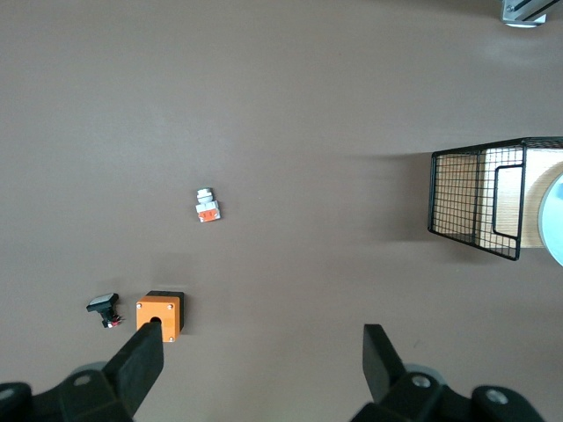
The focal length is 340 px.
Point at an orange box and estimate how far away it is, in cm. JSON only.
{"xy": [163, 307], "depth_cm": 62.9}
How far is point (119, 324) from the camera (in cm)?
69.5
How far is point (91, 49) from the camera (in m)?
0.633
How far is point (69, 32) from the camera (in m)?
0.629
